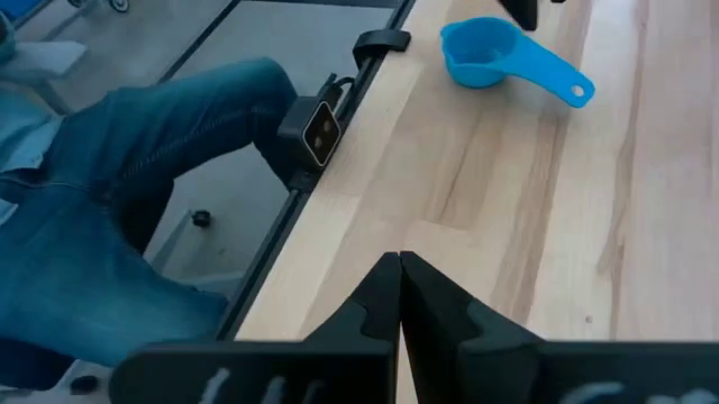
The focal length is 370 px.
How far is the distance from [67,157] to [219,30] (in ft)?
5.906

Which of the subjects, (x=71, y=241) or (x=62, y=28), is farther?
(x=62, y=28)

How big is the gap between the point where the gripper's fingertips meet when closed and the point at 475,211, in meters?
0.184

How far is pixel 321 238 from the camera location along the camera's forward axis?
0.295 metres

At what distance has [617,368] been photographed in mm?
35

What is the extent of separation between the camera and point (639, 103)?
0.290 meters

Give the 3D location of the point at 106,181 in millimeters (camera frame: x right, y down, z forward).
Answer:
(-350, -33, 496)

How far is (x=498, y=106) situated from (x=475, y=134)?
0.121 ft

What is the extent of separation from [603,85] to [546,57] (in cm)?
5.9

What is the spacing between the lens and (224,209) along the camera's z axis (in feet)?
4.271

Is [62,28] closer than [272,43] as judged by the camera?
No

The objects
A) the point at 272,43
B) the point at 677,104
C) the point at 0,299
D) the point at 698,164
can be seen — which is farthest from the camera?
the point at 272,43

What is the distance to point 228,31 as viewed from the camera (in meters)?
1.968

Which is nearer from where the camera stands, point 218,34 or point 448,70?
point 448,70

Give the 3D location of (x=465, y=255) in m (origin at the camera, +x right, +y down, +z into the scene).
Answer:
(0.075, 0.036, 0.261)

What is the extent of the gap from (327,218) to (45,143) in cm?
45.0

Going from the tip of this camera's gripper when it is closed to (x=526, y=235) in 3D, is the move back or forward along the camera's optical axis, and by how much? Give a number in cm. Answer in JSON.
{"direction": "forward", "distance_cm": 14.9}

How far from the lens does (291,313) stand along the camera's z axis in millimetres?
269

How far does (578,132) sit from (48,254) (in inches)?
22.72

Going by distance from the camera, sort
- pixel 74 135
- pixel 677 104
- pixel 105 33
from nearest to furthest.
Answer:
pixel 677 104 → pixel 74 135 → pixel 105 33

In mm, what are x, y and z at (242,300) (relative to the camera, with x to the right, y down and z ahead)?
(-93, 74, 284)

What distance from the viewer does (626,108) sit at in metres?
0.291

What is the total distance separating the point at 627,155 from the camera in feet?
0.886

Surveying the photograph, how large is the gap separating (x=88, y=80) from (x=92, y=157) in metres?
2.115

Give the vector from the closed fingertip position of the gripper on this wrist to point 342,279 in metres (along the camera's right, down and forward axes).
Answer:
(-0.025, 0.037, 0.164)

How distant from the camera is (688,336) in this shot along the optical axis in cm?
20.7

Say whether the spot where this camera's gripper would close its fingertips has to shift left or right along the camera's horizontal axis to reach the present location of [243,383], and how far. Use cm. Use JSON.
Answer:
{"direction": "left", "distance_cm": 2.2}
